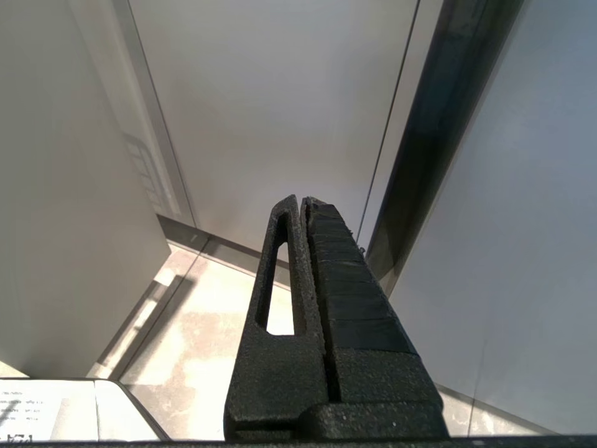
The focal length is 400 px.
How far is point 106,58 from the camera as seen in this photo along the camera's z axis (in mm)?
528

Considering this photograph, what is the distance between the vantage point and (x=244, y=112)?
508 mm

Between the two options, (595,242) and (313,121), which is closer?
(595,242)

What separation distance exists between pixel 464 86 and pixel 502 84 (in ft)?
0.15

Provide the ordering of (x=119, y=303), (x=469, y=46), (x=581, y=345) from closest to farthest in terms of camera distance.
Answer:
(x=469, y=46) → (x=581, y=345) → (x=119, y=303)

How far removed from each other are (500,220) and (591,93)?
0.14 meters

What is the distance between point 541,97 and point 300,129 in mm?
261

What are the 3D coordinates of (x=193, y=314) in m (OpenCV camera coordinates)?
(-0.227, 0.193, 0.830)

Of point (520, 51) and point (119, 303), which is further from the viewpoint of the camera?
point (119, 303)

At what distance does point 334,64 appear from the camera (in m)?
0.41

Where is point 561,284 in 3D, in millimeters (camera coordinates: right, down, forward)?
(270, 63, 426)

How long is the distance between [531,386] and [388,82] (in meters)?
0.50

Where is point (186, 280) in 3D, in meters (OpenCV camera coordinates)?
(-0.253, 0.128, 0.870)

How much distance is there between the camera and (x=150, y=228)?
67.8 centimetres

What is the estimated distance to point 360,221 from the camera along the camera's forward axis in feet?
1.92

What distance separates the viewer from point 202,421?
69.4cm

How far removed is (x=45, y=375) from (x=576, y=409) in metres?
0.78

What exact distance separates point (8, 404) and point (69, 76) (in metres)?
0.39

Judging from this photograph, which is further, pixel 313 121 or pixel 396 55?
pixel 313 121

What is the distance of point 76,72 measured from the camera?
42.3cm

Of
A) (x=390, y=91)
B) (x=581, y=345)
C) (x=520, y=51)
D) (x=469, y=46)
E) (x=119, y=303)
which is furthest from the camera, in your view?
(x=119, y=303)

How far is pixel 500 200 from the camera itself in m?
0.38

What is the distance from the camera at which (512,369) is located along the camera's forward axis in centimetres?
59.1
